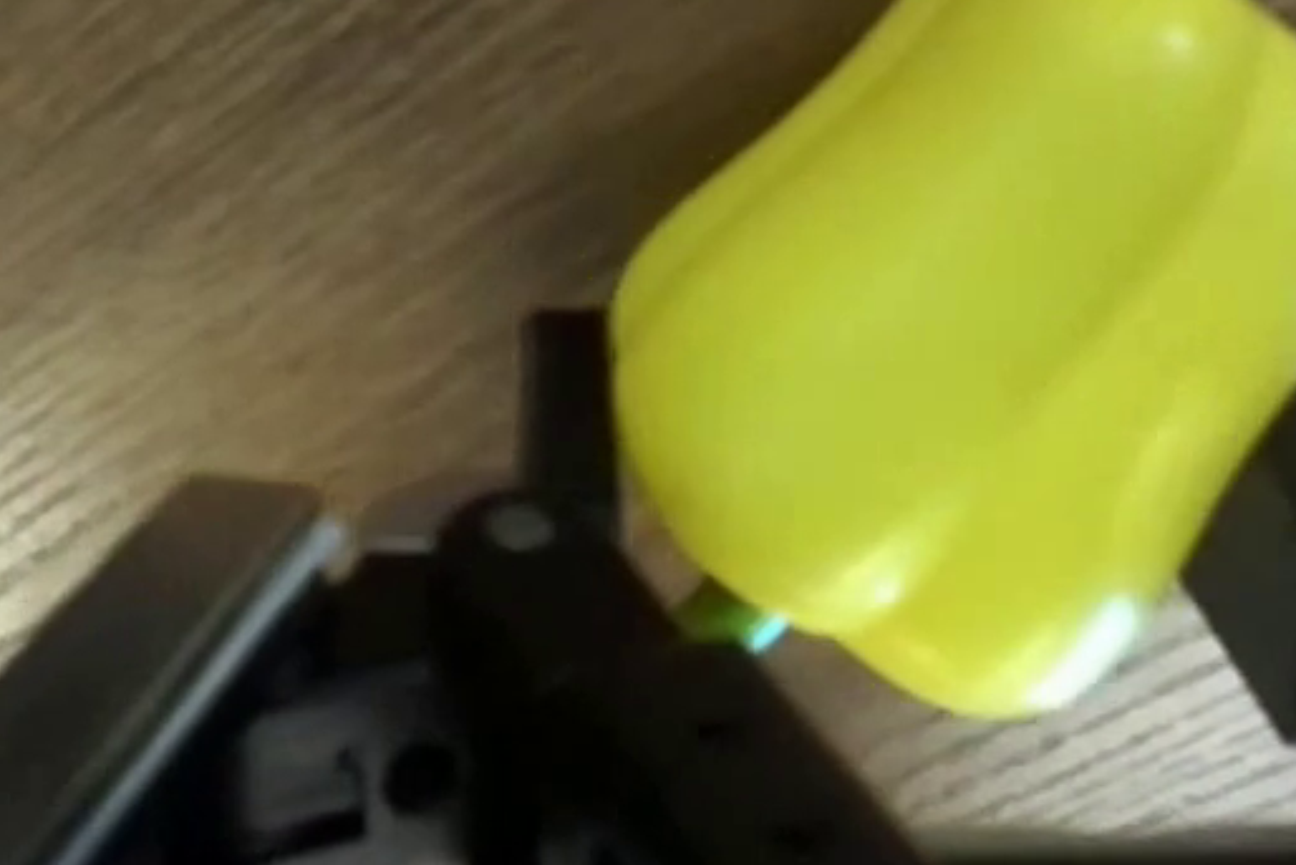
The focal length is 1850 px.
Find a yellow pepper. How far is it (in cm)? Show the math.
Position in the image: (1009, 308)
Edges: (749, 145), (1227, 484)
Span in the image = sqrt((1227 - 749)^2 + (484 - 145)^2) = 586 px
True span ≈ 4.6 cm
Depth = focal length * true span / span in the image = 1850 * 4.6 / 586 = 14.5 cm
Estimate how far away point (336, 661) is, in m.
0.116
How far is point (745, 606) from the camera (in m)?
0.151
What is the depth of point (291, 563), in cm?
11.6
